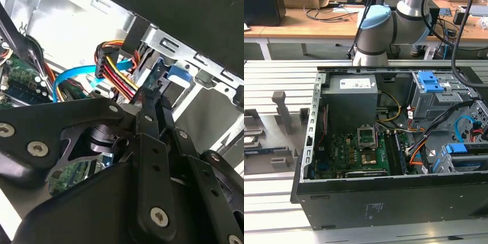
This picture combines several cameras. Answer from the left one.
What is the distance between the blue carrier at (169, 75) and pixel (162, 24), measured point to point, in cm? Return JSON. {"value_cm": 3.9}
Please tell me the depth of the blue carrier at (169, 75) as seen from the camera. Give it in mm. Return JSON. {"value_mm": 159}
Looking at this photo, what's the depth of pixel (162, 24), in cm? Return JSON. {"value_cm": 12.9}
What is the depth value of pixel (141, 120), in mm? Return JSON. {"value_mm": 119}
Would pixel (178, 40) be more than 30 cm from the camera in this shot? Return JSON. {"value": false}
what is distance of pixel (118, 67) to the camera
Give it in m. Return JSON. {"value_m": 0.213}
